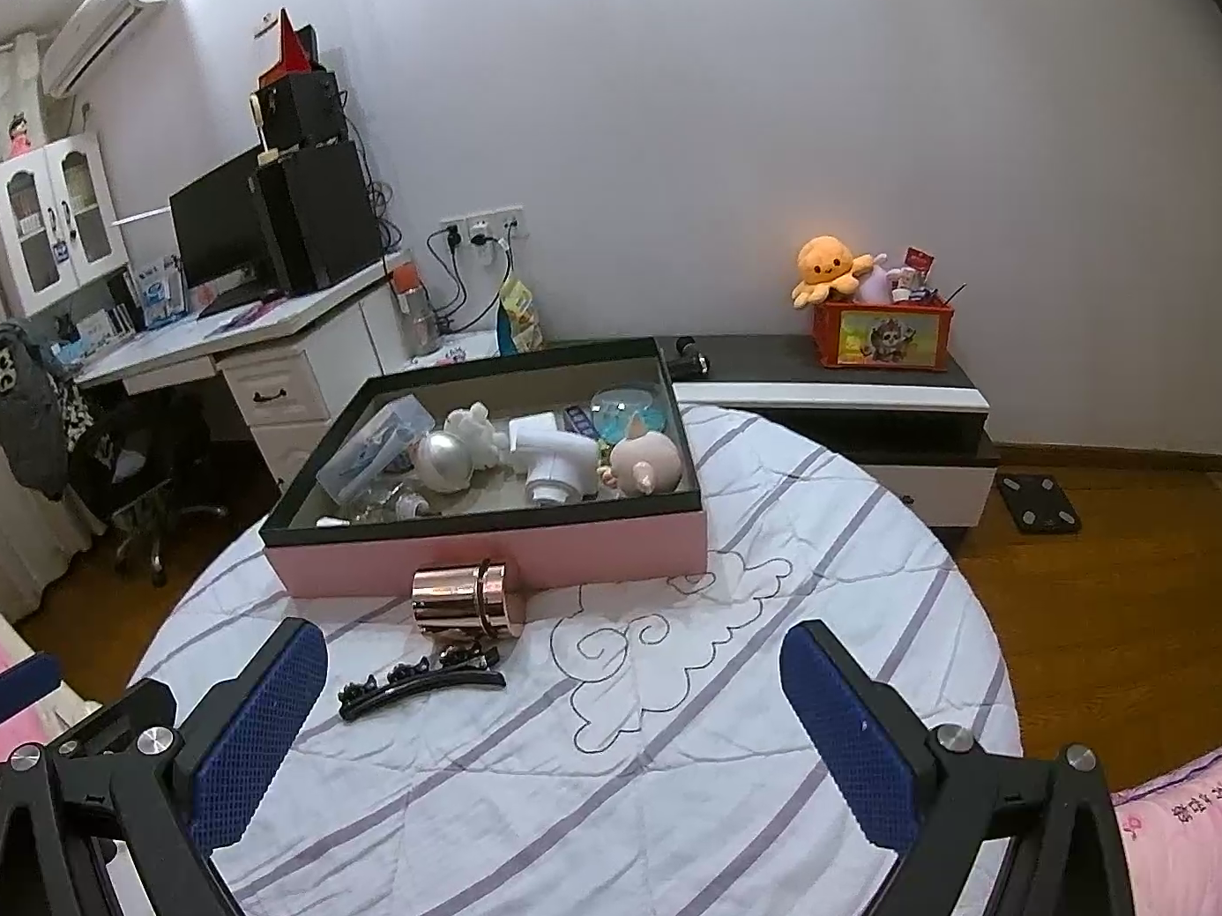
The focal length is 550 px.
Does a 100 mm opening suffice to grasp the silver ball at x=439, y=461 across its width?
yes

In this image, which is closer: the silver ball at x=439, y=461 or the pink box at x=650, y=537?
the pink box

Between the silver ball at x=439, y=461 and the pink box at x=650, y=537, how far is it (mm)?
173 mm

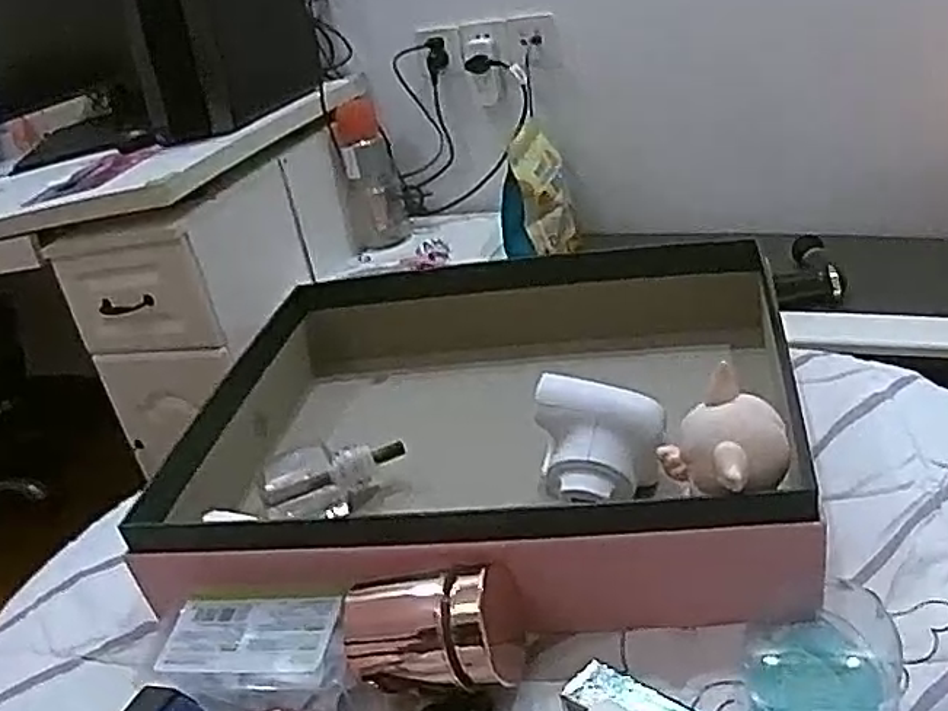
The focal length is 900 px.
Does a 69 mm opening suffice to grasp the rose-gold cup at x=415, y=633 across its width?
yes

